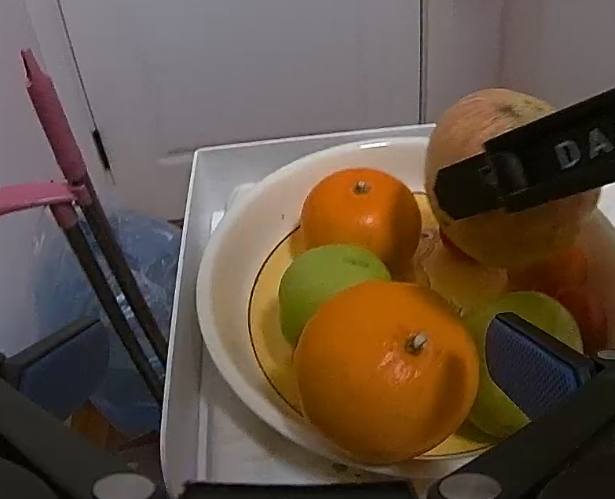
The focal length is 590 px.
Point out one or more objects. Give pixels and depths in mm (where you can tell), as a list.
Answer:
- large orange (385,370): 171 mm
- cream bowl (228,272): 273 mm
- white tray (185,340): 239 mm
- green apple (334,280)

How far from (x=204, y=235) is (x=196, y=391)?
3.51 inches

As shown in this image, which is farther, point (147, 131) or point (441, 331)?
point (147, 131)

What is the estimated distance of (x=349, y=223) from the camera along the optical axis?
10.49 inches

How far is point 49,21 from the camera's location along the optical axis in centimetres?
108.3

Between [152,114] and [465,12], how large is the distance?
73.8cm

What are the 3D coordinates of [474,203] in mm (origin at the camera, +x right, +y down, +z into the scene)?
(52, -14, 177)

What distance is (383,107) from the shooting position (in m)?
1.32

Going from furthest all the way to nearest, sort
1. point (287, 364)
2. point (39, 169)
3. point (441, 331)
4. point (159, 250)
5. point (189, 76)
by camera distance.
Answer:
point (189, 76) → point (39, 169) → point (159, 250) → point (287, 364) → point (441, 331)

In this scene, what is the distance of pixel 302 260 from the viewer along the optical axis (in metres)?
0.24

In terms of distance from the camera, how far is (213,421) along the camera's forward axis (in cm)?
23.6

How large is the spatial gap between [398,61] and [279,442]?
1.14 meters

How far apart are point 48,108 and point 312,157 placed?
216 millimetres

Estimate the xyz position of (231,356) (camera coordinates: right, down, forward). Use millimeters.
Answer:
(-30, 43, 231)

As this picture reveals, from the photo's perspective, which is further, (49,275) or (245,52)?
(245,52)

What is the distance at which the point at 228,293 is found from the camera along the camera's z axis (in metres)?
0.27

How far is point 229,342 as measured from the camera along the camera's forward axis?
243 millimetres

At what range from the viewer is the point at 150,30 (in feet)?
3.74
